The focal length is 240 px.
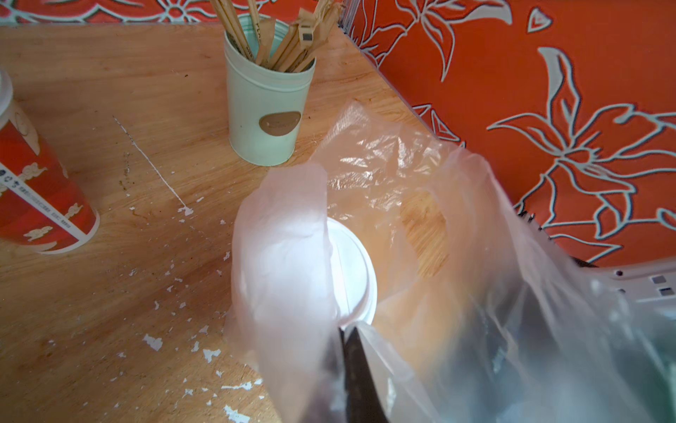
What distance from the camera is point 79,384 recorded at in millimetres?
210

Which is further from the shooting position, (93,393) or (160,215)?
(160,215)

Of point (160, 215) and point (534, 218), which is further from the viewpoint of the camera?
point (534, 218)

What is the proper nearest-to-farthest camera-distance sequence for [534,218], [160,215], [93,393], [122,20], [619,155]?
[93,393], [160,215], [122,20], [619,155], [534,218]

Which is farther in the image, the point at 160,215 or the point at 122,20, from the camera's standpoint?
the point at 122,20

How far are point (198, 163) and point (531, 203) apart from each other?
0.701m

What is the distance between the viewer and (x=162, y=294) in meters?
0.260

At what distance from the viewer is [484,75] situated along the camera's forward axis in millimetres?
528

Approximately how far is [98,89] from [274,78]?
0.289m

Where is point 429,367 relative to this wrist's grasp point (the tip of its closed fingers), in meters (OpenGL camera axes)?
(0.114, -0.150, -0.216)

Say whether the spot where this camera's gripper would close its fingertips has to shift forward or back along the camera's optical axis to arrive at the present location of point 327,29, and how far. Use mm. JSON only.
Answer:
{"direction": "forward", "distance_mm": 138}

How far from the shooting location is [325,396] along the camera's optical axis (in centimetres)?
6.2

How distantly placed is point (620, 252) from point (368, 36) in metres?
0.770

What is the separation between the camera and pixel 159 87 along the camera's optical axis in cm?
37.9

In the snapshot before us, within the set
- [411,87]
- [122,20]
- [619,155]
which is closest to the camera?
[122,20]

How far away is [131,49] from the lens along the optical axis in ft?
1.295

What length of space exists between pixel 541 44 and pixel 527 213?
34.0 cm

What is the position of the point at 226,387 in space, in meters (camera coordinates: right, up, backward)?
(-0.119, -0.177, -0.243)

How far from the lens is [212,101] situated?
1.326 ft

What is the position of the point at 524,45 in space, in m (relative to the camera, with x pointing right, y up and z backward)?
(0.357, 0.292, -0.463)

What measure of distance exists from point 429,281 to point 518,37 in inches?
18.82

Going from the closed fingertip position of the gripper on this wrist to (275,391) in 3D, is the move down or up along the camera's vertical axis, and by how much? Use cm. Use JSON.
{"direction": "down", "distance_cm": 2.7}

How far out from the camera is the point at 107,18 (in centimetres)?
39.5

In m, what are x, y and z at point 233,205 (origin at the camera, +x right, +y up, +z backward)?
(-0.152, -0.001, -0.333)

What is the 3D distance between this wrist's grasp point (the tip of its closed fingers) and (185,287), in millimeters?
253

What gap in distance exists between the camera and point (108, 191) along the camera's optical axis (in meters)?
0.286

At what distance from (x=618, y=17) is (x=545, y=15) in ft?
0.322
